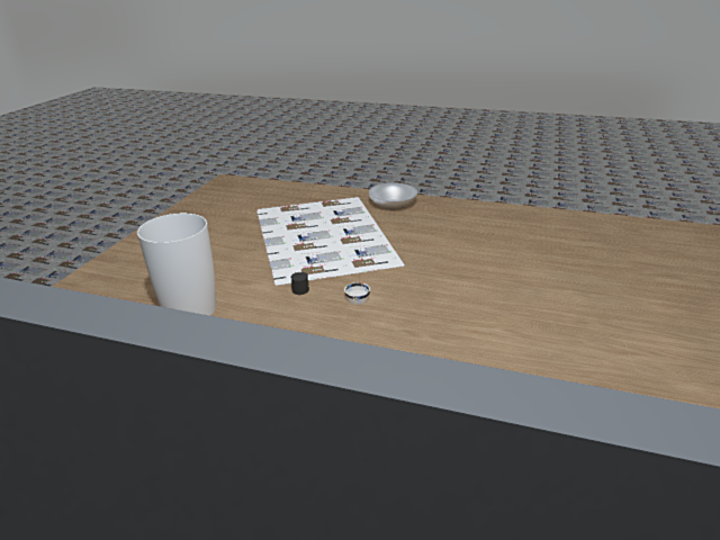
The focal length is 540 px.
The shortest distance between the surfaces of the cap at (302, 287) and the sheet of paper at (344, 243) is 13 mm.
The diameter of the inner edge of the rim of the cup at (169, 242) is 86 mm.
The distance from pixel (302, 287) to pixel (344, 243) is 174 mm.
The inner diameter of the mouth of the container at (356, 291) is 35 mm.
